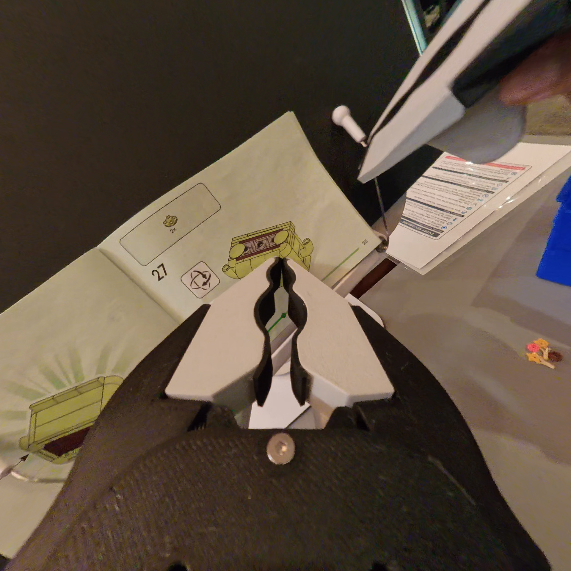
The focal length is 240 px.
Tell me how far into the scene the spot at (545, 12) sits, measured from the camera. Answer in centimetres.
approximately 7.5 centimetres
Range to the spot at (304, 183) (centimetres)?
approximately 15.8 centimetres
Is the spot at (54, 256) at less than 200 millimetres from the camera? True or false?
true
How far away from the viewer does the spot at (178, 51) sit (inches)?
approximately 4.7 inches
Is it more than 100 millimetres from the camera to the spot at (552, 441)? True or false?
true
